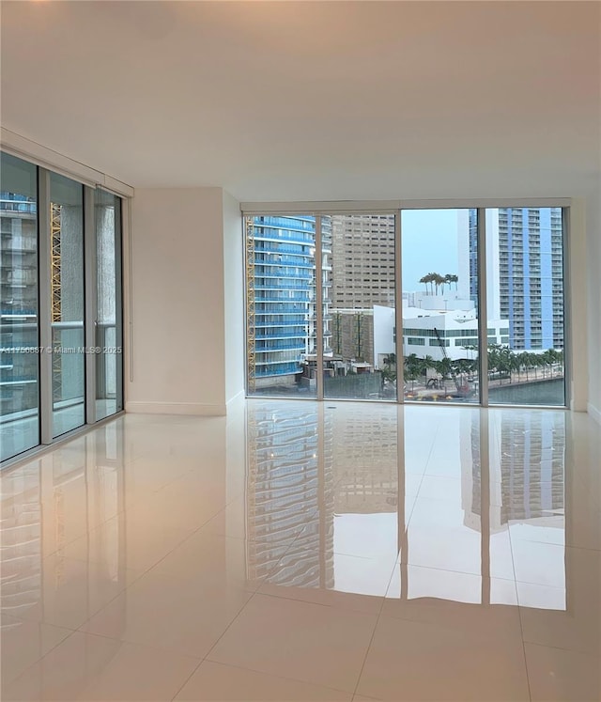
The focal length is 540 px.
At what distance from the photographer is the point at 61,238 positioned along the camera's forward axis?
527 centimetres

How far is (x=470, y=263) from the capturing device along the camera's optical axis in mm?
7203

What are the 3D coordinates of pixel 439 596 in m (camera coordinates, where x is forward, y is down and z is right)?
(2.35, 1.08, 0.61)

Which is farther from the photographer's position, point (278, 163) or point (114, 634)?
point (278, 163)

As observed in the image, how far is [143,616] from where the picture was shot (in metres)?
2.20

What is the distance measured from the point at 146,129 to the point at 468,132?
253 centimetres

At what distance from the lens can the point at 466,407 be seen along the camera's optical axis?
709 centimetres

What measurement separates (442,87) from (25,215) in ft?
11.8

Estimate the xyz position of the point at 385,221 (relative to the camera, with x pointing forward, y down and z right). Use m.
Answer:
(7.37, -1.78, 1.17)

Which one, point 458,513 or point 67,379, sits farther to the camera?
point 67,379

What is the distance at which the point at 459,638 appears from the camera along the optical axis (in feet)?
6.70

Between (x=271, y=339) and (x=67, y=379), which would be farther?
(x=271, y=339)

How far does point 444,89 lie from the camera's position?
3471mm

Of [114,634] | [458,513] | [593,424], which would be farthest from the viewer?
[593,424]

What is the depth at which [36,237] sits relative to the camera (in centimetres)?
482

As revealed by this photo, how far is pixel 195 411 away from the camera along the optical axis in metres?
6.53

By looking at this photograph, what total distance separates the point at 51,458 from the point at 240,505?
2.12m

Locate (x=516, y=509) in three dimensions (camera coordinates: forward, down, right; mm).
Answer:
(3408, 1009, 1370)

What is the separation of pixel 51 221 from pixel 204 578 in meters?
3.91

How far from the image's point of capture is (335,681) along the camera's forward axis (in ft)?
5.92

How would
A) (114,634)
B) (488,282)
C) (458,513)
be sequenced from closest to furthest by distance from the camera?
(114,634) < (458,513) < (488,282)

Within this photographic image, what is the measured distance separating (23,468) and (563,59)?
476cm

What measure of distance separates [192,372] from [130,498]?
302 cm
